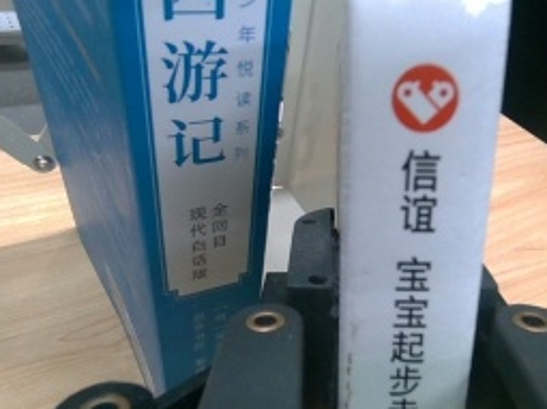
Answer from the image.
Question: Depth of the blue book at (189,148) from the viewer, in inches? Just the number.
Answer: 3.5

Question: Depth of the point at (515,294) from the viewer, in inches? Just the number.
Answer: 11.1

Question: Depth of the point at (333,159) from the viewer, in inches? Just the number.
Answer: 10.9

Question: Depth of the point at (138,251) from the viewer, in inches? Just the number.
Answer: 4.2

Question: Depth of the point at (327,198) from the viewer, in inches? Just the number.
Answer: 11.5

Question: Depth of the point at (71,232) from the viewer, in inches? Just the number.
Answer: 11.4

